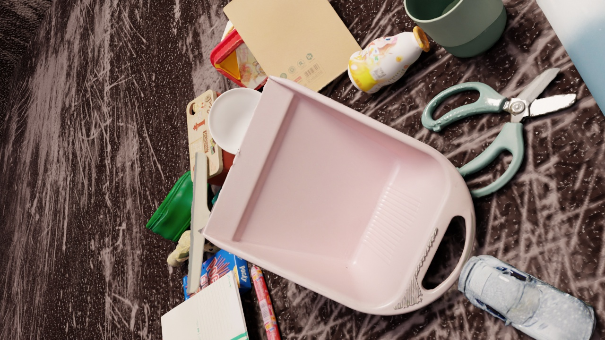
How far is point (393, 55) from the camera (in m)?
0.56
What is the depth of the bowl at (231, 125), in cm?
77.3
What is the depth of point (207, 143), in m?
0.79
